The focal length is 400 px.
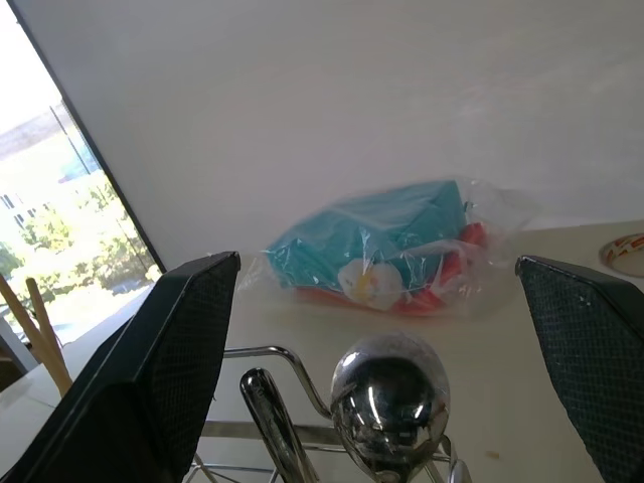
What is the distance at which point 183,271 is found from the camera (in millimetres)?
82

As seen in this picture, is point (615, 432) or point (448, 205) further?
point (448, 205)

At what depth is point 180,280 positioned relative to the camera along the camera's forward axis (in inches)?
3.01

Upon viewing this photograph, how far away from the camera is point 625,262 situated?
0.374m

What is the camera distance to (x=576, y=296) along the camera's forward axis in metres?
0.079

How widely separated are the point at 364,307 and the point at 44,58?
3.646 feet

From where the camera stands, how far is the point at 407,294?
423 millimetres

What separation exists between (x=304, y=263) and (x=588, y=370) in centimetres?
43.5

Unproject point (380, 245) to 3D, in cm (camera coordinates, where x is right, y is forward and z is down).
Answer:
(6.8, 42.5, 0.4)

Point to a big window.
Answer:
(61, 221)

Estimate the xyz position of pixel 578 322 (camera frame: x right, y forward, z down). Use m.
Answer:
(0.052, 0.078, 0.016)

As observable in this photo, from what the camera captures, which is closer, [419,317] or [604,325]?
[604,325]

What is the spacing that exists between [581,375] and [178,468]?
0.251ft

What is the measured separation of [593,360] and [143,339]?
3.15 inches

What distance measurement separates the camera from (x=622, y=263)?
374 mm

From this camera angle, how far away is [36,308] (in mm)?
256

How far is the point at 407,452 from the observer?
108mm

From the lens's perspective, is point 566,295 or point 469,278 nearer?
point 566,295
